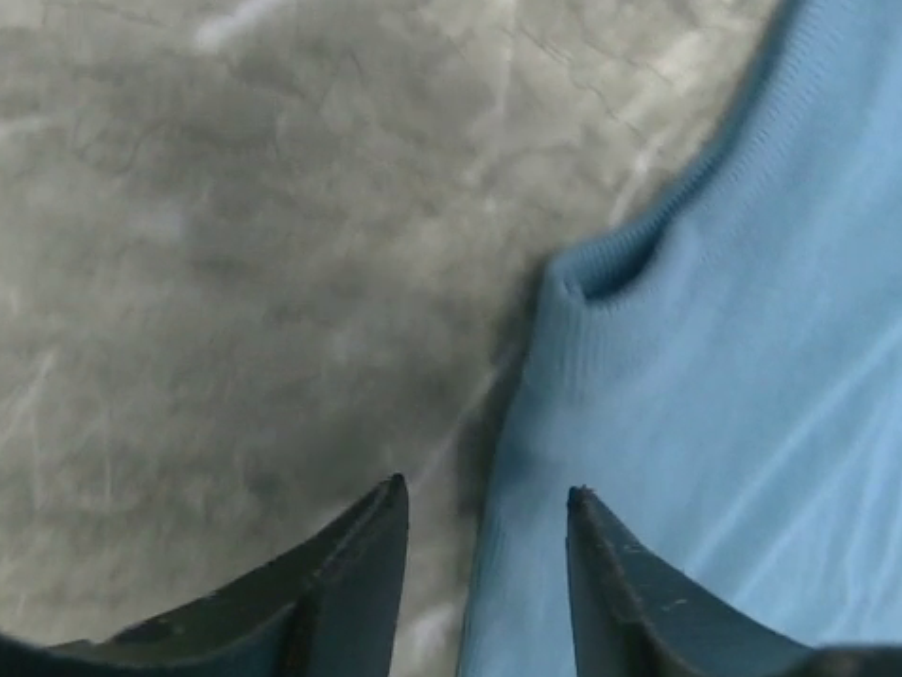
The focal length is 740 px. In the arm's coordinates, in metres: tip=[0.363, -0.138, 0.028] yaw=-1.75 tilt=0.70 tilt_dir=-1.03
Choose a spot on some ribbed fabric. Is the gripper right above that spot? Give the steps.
Ribbed fabric: at (834, 375)
Going straight down, the gripper lands at: (452, 470)
Offset right in the image ≈ 0.121 m
Offset up in the image ≈ 0.000 m
Image right, in the arm's axes = (cos(yaw), sin(yaw)) = (cos(-1.75), sin(-1.75)) = (-0.178, -0.984)
Image up, in the arm's axes = (-sin(yaw), cos(yaw)) = (0.984, -0.178)
Move = offset right · image right + offset up · image up = 0.121 · (-0.178, -0.984) + 0.000 · (0.984, -0.178) = (-0.022, -0.119) m
Target = tip + move = (0.363, -0.138) + (-0.022, -0.119) = (0.341, -0.257) m
Distance to move = √((-0.022)² + (-0.119)²) = 0.121 m
Lined up (within 0.02 m)? 0.121 ≥ 0.02, so no
